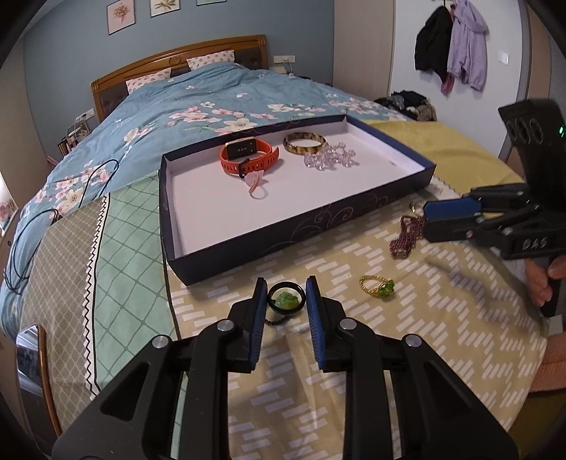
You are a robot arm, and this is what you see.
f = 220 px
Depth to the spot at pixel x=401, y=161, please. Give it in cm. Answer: I'd say 26.4 cm.
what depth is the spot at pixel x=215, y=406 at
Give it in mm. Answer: I'd estimate 41 mm.
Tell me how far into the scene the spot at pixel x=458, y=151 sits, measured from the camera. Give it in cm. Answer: I'd say 32.0 cm.
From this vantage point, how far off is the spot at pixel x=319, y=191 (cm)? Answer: The camera is 22.4 cm from the spot at pixel x=319, y=191.
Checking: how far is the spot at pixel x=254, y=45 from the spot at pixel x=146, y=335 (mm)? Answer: Just about 2370 mm.
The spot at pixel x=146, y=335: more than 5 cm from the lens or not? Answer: Yes
